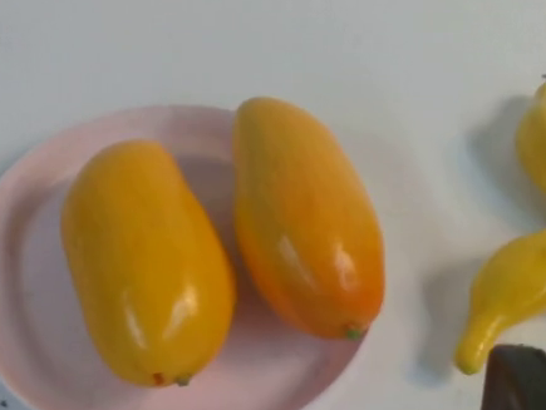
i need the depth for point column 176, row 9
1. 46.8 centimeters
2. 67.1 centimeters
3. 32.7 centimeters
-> 1
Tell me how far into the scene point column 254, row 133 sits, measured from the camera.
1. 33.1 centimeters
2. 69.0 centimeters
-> 1
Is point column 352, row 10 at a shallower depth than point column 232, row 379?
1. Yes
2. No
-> 2
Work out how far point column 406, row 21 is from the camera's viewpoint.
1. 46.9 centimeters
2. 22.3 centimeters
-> 1
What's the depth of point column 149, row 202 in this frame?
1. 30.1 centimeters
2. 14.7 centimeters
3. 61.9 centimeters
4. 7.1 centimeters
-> 1
